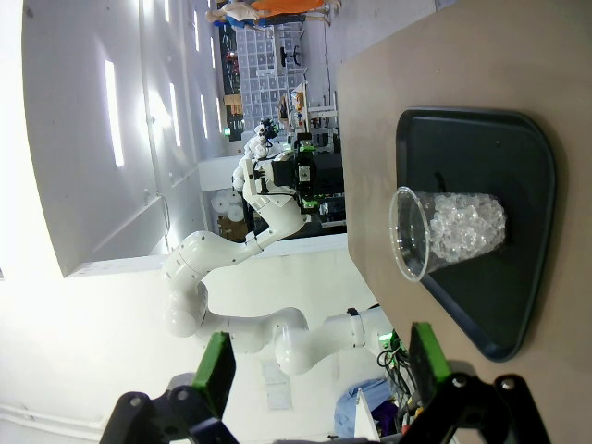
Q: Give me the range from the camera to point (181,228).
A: 468.9 cm
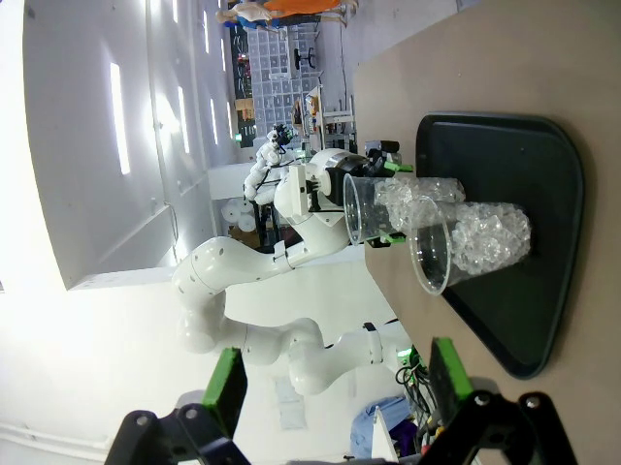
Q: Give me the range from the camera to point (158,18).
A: 348.9 cm
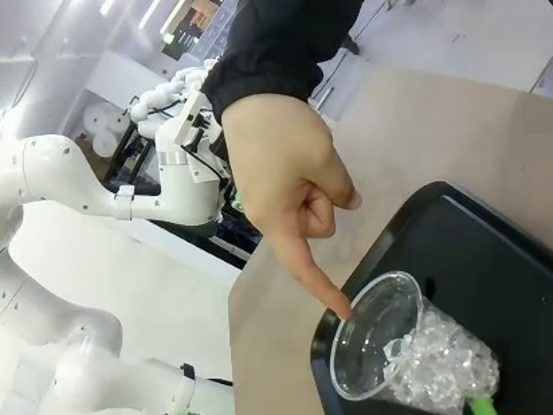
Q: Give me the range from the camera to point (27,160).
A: 69.2 cm
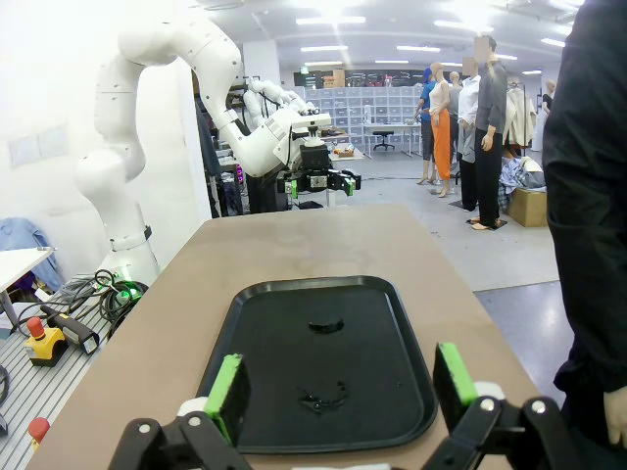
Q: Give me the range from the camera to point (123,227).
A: 78.2 cm
